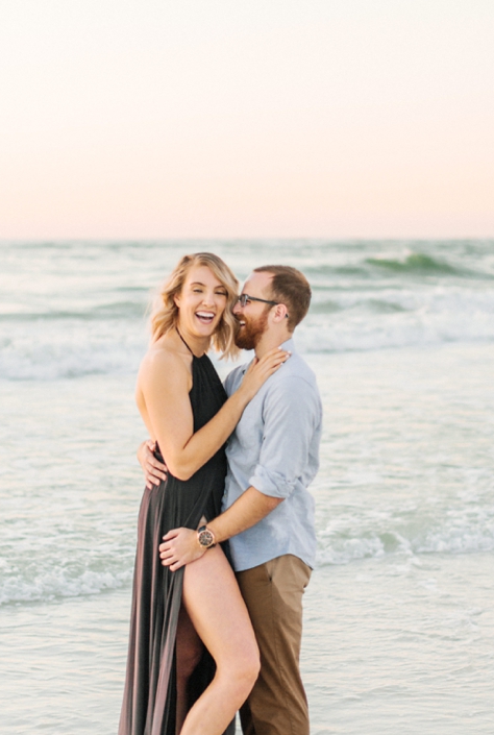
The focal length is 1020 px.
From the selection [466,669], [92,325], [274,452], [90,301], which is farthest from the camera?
[90,301]

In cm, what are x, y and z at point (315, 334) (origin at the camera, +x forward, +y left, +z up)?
(2036, -135, 67)

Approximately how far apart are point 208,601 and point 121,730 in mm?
707

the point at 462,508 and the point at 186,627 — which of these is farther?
the point at 462,508

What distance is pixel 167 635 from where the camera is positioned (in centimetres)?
375

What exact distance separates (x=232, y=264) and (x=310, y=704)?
3326cm

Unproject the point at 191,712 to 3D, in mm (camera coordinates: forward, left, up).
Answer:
(3704, 197, -1207)

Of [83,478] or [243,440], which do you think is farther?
[83,478]

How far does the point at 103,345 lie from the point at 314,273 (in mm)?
17304

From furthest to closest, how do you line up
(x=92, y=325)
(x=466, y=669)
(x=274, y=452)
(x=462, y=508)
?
(x=92, y=325) > (x=462, y=508) > (x=466, y=669) > (x=274, y=452)

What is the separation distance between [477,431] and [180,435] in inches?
319

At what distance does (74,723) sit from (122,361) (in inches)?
498

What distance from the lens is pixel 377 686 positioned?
17.2ft

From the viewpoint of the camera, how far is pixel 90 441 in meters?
10.6

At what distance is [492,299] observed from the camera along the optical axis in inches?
1104

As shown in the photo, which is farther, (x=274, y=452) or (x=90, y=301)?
(x=90, y=301)

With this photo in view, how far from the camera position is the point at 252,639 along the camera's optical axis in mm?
3698

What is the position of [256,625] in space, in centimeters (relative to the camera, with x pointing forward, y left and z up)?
(377, -3, -92)

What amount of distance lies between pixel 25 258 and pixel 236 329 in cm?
3765

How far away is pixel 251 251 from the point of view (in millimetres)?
46800

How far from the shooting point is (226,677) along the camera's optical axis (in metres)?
3.67

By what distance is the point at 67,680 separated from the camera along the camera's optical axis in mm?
5256

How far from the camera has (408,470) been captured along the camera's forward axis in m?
9.47
